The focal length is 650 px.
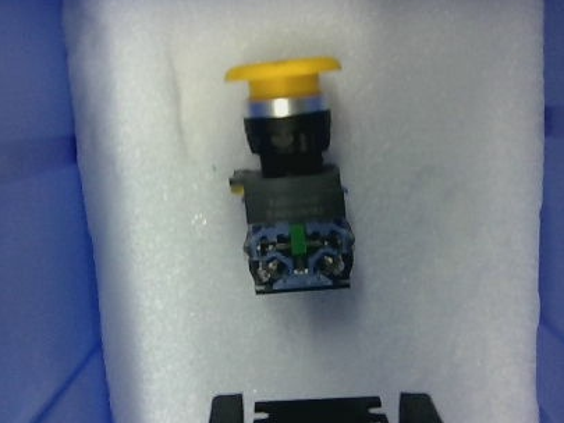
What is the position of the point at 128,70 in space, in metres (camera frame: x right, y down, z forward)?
(-0.055, -0.051, 0.232)

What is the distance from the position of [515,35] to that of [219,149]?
113 millimetres

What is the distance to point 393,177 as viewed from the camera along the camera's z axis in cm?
23.6

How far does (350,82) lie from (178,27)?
0.07 metres

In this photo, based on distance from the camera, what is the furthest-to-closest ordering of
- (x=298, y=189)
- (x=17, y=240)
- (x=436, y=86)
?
(x=436, y=86) → (x=298, y=189) → (x=17, y=240)

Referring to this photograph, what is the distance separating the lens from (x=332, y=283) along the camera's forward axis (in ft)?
0.70

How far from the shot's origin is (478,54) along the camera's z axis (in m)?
0.23

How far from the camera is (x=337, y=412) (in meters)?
0.16

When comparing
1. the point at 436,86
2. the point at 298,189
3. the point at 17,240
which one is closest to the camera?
the point at 17,240

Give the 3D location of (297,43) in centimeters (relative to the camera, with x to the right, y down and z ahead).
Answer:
(0.5, -6.0, 23.1)

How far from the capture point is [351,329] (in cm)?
24.4

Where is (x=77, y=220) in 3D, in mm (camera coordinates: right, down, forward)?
(-75, 3, 235)

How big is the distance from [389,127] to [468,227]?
0.05 meters

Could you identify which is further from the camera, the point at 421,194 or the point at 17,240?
the point at 421,194

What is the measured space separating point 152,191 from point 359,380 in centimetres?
10.6

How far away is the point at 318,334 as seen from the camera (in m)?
0.24

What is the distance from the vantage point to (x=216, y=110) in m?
0.23

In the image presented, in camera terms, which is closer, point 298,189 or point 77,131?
point 298,189

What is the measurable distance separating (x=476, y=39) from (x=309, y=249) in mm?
97

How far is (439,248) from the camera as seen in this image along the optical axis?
0.24m

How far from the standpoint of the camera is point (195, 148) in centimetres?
23.5

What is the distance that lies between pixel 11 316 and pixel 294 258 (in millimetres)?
87
